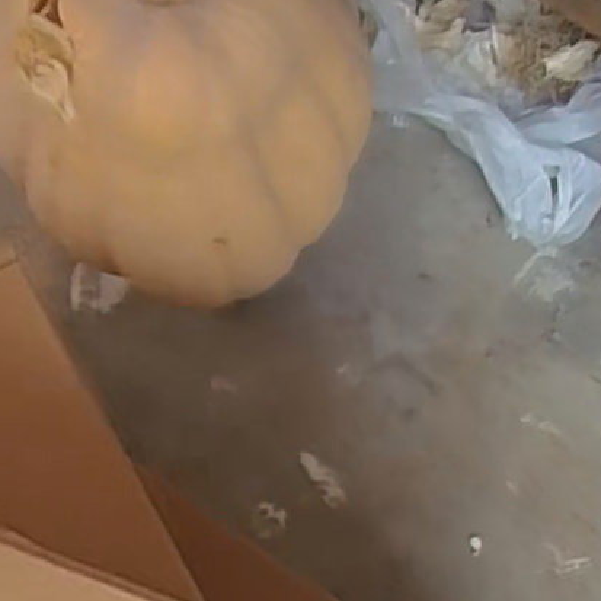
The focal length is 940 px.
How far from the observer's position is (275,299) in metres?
0.539

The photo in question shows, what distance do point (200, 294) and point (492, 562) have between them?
0.675 feet

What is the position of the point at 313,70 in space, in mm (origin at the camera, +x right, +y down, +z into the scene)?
(6, -95, 388)

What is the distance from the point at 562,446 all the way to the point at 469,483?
0.057 m

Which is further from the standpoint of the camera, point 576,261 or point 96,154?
point 576,261

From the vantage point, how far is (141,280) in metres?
0.462

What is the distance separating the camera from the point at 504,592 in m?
0.480

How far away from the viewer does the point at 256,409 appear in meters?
0.517

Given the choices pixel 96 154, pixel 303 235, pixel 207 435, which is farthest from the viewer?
pixel 207 435

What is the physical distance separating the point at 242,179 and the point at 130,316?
0.169m

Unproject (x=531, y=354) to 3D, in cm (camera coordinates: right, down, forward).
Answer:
(13.2, 3.1, 52.6)

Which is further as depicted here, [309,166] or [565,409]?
[565,409]

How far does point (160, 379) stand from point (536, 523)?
21.9cm

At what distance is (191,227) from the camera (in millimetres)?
420

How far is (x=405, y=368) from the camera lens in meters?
0.523

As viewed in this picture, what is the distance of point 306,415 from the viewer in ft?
1.686

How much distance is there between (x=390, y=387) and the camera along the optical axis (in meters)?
0.520

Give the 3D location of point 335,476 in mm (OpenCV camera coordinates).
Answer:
(19, 94, 503)

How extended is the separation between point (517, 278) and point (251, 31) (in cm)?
25.4

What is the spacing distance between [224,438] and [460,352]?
0.456ft

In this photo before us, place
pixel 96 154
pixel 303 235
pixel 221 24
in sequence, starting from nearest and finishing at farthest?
1. pixel 221 24
2. pixel 96 154
3. pixel 303 235

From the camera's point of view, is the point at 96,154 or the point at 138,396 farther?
the point at 138,396

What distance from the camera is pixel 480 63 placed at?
0.523 metres
